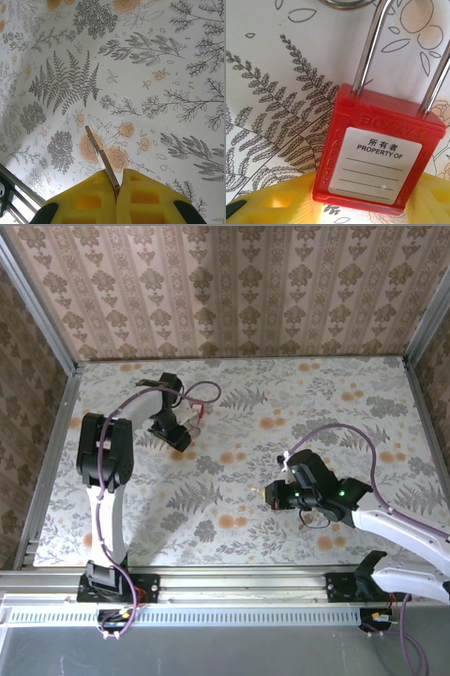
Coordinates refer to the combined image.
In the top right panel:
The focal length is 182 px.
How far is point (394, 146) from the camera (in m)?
0.065
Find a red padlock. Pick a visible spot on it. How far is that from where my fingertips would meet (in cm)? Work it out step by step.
Where the fingertips would meet: pixel (363, 178), depth ≈ 9.4 cm
Red padlock: pixel (379, 154), depth ≈ 6.7 cm
Forward = object depth - fingertip depth = 6.7 - 9.4 = -2.7 cm
Right of the fingertips ≈ 0.5 cm
Down from the fingertips ≈ -1.9 cm
Straight-line distance = sqrt(forward^2 + right^2 + down^2) = sqrt((-2.7)^2 + 0.5^2 + (-1.9)^2) = 3.3 cm
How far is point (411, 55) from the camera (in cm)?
7.1
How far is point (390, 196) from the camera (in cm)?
7.5
